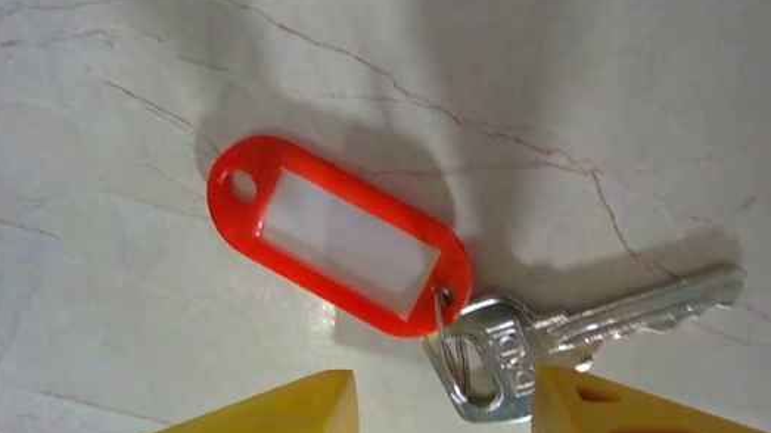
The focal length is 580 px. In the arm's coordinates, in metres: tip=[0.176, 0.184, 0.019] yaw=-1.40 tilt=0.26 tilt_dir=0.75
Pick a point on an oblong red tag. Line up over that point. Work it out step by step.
Oblong red tag: at (266, 158)
Going straight down, the gripper lands at: (452, 363)
Error right in the image ≈ -0.031 m
Error up in the image ≈ 0.037 m
Image right, in the arm's axes = (cos(yaw), sin(yaw)) = (cos(-1.40), sin(-1.40)) = (0.170, -0.985)
Image up, in the arm's axes = (-sin(yaw), cos(yaw)) = (0.985, 0.170)
Move = error right * image right + error up * image up = -0.031 * (0.170, -0.985) + 0.037 * (0.985, 0.170) = (0.031, 0.037) m
New position = tip + move = (0.176, 0.184) + (0.031, 0.037) = (0.207, 0.221) m
Distance to move = sqrt(0.031^2 + 0.037^2) = 0.048 m
Lined up before the move (within 0.02 m)? 0.048 >= 0.02, so no
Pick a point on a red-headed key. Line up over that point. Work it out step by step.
Red-headed key: at (301, 217)
Going straight down, the gripper lands at: (452, 363)
Error right in the image ≈ -0.026 m
Error up in the image ≈ 0.027 m
Image right, in the arm's axes = (cos(yaw), sin(yaw)) = (cos(-1.40), sin(-1.40)) = (0.170, -0.985)
Image up, in the arm's axes = (-sin(yaw), cos(yaw)) = (0.985, 0.170)
Move = error right * image right + error up * image up = -0.026 * (0.170, -0.985) + 0.027 * (0.985, 0.170) = (0.022, 0.030) m
New position = tip + move = (0.176, 0.184) + (0.022, 0.030) = (0.198, 0.214) m
Distance to move = sqrt(0.022^2 + 0.030^2) = 0.037 m
Lined up before the move (within 0.02 m)? 0.037 >= 0.02, so no
